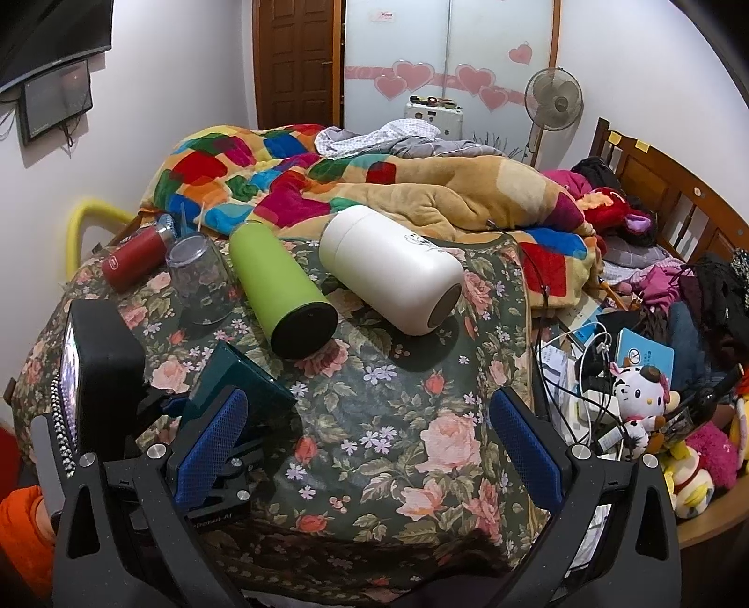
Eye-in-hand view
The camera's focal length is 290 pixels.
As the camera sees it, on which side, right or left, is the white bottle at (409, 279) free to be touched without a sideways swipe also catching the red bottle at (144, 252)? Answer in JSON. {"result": "right"}
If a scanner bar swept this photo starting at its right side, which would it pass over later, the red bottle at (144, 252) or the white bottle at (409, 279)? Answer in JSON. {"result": "the red bottle"}
